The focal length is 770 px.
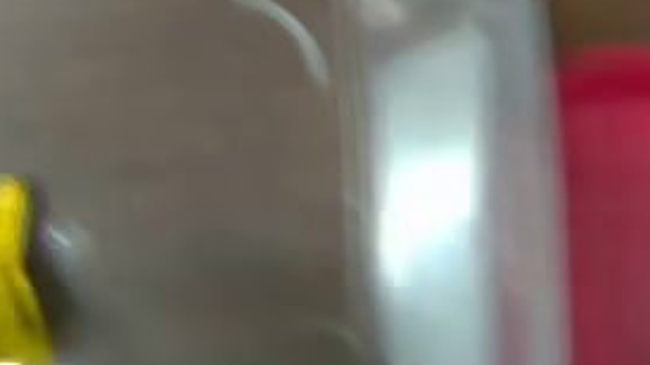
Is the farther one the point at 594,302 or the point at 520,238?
the point at 594,302

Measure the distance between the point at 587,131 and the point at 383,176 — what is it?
2.79 inches

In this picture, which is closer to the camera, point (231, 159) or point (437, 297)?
point (437, 297)

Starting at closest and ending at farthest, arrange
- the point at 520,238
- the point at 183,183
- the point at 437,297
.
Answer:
the point at 520,238, the point at 437,297, the point at 183,183

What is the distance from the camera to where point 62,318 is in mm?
217

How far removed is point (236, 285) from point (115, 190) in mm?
45

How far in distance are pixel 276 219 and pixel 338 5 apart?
68 millimetres

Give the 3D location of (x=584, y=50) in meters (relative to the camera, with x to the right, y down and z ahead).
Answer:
(0.081, -0.041, 0.241)

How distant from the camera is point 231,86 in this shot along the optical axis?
0.230 meters

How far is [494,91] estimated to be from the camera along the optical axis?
0.470ft

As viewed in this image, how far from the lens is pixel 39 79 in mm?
220

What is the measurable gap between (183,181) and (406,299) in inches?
2.90

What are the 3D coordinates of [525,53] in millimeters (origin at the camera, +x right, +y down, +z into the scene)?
(37, -24, 144)

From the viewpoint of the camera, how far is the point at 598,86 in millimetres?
245

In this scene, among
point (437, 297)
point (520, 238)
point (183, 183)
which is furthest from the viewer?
point (183, 183)

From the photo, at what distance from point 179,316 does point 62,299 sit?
0.033 metres

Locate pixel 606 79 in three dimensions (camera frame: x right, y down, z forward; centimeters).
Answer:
(8.9, -3.3, 24.4)

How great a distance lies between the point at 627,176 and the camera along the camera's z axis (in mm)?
250

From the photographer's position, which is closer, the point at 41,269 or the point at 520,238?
the point at 520,238

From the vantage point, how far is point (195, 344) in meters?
0.223

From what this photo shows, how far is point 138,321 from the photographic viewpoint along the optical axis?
0.221 metres

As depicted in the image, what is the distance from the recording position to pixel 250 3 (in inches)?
9.14

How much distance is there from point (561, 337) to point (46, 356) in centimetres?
15.5
